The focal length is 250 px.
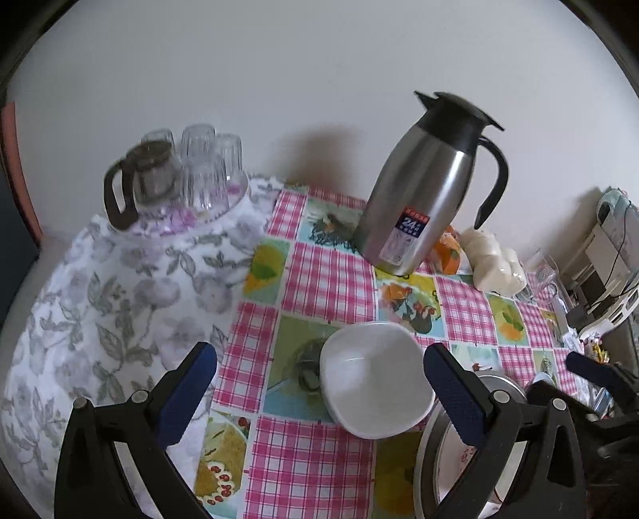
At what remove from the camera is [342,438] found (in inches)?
8.24

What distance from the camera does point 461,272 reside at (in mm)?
399

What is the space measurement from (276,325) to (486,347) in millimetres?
336

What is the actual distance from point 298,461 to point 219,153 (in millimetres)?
416

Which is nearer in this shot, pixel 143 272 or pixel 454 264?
pixel 143 272

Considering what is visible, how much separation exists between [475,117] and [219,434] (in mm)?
438

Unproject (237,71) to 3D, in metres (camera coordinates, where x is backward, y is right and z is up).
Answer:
(-0.316, -0.148, 0.371)

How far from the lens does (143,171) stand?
268 mm

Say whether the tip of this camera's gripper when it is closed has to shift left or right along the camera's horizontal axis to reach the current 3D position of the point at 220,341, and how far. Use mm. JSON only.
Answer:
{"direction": "left", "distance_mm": 107}

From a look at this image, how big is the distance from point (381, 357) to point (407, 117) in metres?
0.415

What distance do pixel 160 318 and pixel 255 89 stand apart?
1.349ft

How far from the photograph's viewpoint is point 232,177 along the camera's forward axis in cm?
38.2

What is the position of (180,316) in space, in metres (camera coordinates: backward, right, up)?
(-0.250, -0.161, -0.049)

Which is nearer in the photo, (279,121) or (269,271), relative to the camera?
(269,271)

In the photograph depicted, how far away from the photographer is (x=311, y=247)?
36.8 centimetres

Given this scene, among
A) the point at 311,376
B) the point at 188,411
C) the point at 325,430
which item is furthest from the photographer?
the point at 311,376

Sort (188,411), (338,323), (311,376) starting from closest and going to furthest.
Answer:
(188,411) < (311,376) < (338,323)

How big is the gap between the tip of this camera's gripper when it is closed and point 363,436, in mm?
105

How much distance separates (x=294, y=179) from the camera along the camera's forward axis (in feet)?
1.575

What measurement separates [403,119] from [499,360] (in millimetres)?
463

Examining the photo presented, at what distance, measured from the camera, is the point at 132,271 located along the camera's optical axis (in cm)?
26.4

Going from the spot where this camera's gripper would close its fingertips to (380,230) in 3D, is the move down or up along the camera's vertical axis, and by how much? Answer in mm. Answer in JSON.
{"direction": "up", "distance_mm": 97}

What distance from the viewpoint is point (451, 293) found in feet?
1.237

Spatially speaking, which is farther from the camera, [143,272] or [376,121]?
[376,121]

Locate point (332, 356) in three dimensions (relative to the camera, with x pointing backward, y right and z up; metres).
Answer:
(-0.226, 0.013, -0.078)

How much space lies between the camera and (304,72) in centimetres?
32.3

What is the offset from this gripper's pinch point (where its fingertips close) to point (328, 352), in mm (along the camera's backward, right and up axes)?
(-82, 9, -35)
